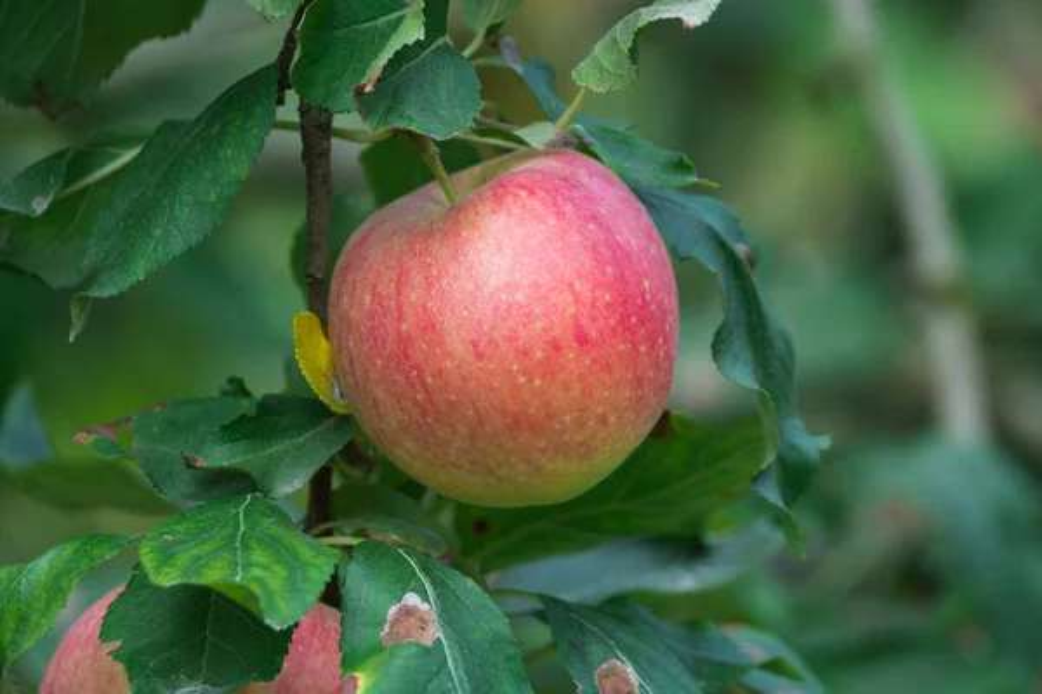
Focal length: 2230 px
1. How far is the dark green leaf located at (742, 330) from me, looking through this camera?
51.9 cm
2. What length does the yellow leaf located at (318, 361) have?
2.4 cm
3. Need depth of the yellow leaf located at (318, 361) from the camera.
50.4 cm
